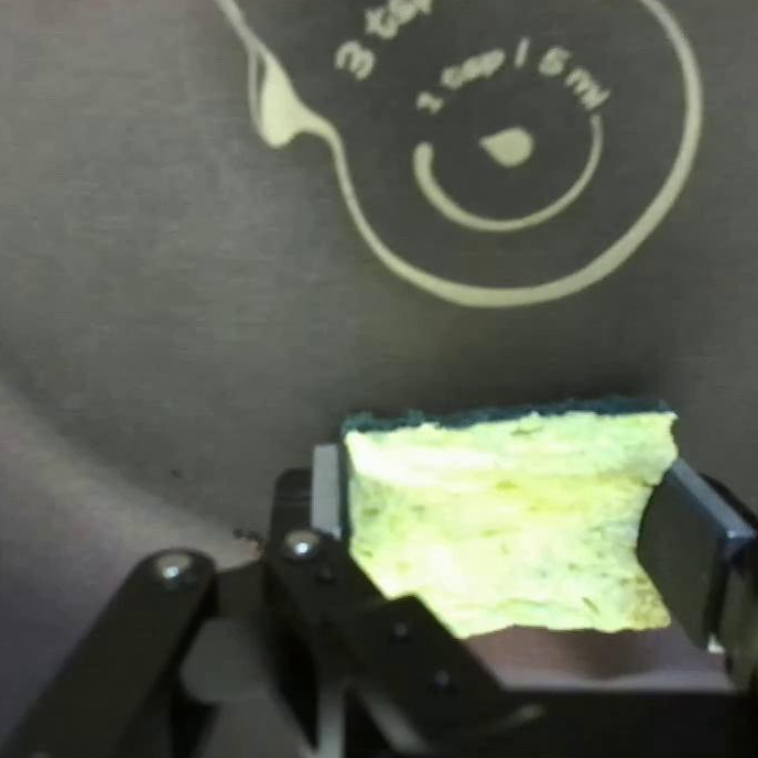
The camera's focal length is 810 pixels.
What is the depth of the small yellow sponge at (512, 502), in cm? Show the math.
True size ≈ 4.2 cm
Endpoints: (509, 419), (518, 624)
Size in pixels = √((518 − 509)² + (624 − 419)²) = 205 px
Depth = focal length × true size / size in pixels = 810 × 4.2 / 205 = 16.6 cm
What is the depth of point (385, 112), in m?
0.130
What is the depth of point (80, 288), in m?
0.154
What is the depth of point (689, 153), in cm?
13.0
